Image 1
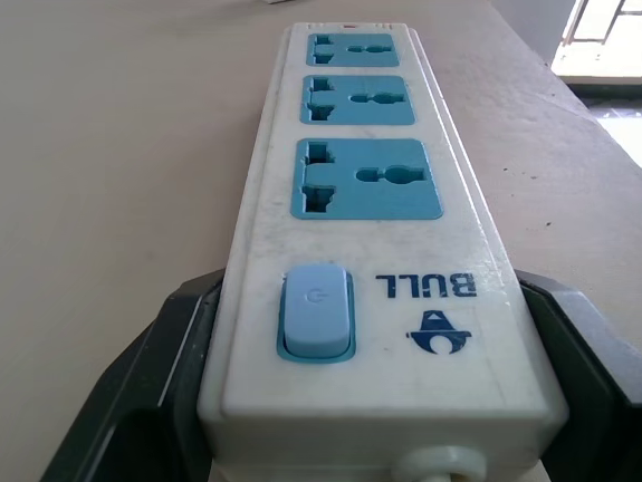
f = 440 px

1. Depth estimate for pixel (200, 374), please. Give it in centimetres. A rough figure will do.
7 centimetres
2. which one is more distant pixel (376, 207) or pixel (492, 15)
pixel (492, 15)
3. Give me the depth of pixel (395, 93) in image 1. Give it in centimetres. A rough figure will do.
14 centimetres
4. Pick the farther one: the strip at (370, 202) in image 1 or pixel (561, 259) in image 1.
pixel (561, 259) in image 1
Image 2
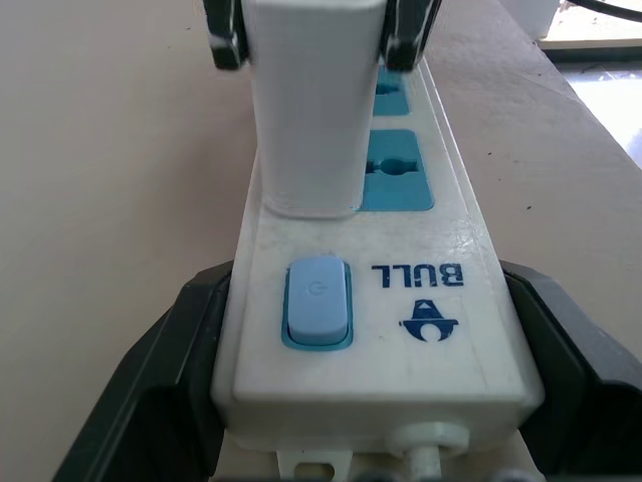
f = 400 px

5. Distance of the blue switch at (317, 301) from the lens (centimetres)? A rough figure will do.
8 centimetres
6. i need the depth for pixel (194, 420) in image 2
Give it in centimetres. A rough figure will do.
6 centimetres
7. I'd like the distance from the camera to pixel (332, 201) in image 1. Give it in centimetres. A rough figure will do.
10 centimetres
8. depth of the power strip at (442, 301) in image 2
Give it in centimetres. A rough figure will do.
8 centimetres
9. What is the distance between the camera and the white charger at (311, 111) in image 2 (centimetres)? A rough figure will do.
8 centimetres
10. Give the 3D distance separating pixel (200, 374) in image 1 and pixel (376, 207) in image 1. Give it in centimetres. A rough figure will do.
5 centimetres
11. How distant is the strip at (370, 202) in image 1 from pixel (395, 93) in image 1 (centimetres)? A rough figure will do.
6 centimetres
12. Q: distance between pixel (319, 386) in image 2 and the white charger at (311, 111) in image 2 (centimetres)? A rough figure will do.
5 centimetres
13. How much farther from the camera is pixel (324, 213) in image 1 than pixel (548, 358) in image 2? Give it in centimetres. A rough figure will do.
3 centimetres
